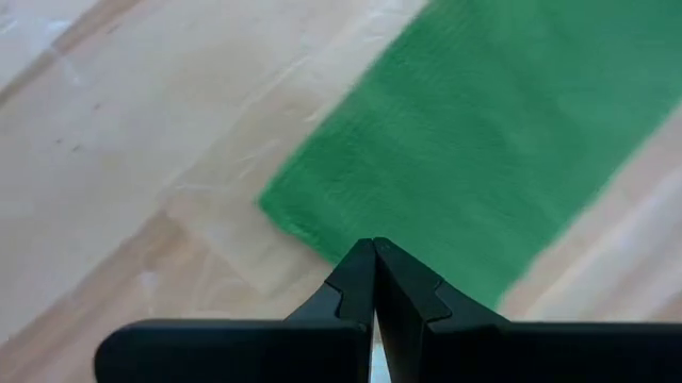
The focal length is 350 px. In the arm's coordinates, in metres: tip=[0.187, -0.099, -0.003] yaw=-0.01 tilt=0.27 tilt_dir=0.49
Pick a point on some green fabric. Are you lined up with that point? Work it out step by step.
Green fabric: at (480, 136)
Where the gripper would land: (367, 245)
Error right in the image ~ 0.039 m
Error up in the image ~ 0.036 m
Image right, in the arm's axes = (cos(yaw), sin(yaw)) = (cos(-0.01), sin(-0.01)) = (1.000, -0.010)
Image up, in the arm's axes = (-sin(yaw), cos(yaw)) = (0.010, 1.000)
Move = error right * image right + error up * image up = 0.039 * (1.000, -0.010) + 0.036 * (0.010, 1.000) = (0.039, 0.036) m
New position = tip + move = (0.187, -0.099) + (0.039, 0.036) = (0.226, -0.063) m
Distance to move = sqrt(0.039**2 + 0.036**2) = 0.053 m
Lined up (within 0.02 m)? 0.053 >= 0.02, so no
